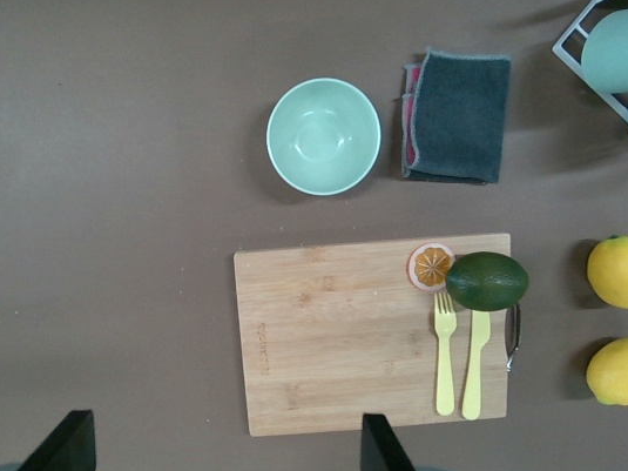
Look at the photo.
Looking at this frame, should the TCP go left to align with the cutting board at (338, 340)? True or false?
=> false
Along the gripper's axis, how far is the cutting board at (338, 340) ahead of the jaws? Roughly is fine. Answer in a sentence.
=> The cutting board at (338, 340) lies ahead of the gripper tips, along the gripper axis, by 388 mm.
